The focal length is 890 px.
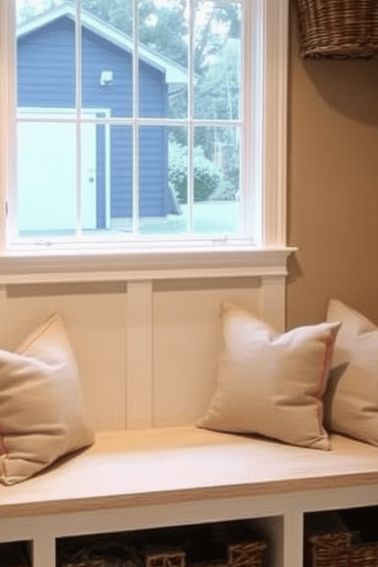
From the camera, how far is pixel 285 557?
116 inches

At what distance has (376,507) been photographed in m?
3.33

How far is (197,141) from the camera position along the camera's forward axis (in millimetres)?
3376

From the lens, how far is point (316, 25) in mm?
3171

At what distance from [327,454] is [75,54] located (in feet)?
5.45

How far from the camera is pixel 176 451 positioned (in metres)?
3.07

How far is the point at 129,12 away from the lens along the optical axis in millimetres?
3236

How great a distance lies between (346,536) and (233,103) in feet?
5.29

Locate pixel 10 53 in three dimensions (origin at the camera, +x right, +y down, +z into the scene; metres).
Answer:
(-0.62, -0.80, 3.07)

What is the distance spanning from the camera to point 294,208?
3412 mm

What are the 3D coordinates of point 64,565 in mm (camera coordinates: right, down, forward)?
(-387, 872, 2786)

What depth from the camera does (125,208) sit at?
331 centimetres

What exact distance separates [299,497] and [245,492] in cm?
20

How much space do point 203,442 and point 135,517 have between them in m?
0.49

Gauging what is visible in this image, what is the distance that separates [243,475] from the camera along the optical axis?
9.36ft

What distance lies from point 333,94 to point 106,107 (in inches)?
34.3

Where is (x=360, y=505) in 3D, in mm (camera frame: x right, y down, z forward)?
(554, 717, 2949)

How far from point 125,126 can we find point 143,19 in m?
0.40
